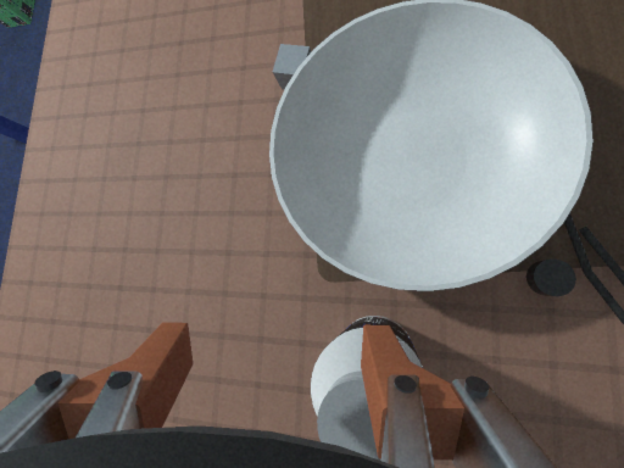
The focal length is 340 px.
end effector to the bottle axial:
1 centimetre
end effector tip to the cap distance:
20 centimetres
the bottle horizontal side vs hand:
right
